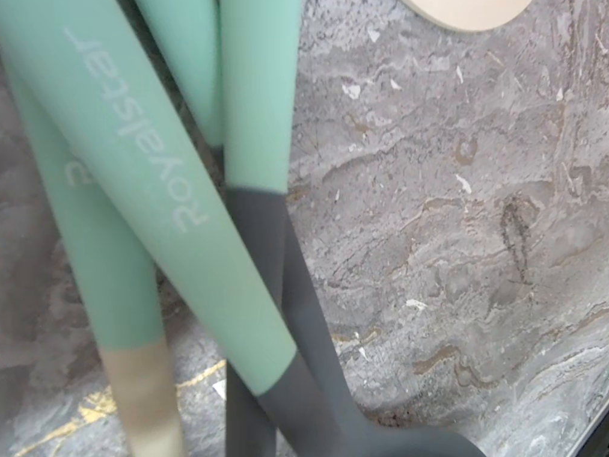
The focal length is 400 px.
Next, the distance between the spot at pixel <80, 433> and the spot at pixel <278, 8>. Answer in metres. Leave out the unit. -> 0.117
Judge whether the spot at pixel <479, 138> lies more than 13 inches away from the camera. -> nope
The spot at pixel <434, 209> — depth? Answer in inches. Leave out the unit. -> 6.6
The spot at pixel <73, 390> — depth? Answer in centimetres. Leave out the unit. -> 11.6
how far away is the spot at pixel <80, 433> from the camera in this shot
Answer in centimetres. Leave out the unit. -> 11.8
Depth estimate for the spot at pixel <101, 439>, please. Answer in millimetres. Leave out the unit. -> 121
